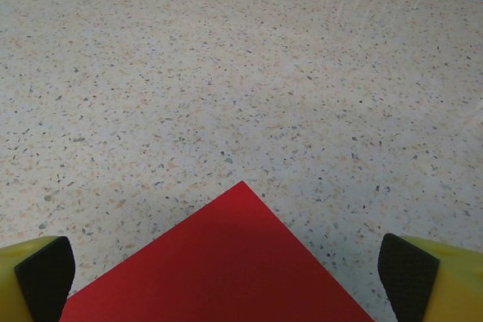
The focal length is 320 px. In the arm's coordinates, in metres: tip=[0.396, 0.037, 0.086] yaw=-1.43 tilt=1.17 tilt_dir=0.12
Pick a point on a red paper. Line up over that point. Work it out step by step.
Red paper: at (231, 267)
Going straight down, the gripper lands at: (218, 313)
Offset right in the picture ~ 0.007 m
Offset up in the picture ~ 0.021 m
Picture right, in the arm's axes = (cos(yaw), sin(yaw)) = (cos(-1.43), sin(-1.43)) = (0.140, -0.990)
Picture up, in the arm's axes = (-sin(yaw), cos(yaw)) = (0.990, 0.140)
Move = offset right * picture right + offset up * picture up = 0.007 * (0.140, -0.990) + 0.021 * (0.990, 0.140) = (0.022, -0.004) m
Goal = tip + move = (0.396, 0.037) + (0.022, -0.004) = (0.418, 0.033) m
Length of the move = sqrt(0.022**2 + (-0.004)**2) = 0.022 m
Already lined up (within 0.02 m)? 0.022 >= 0.02, so no
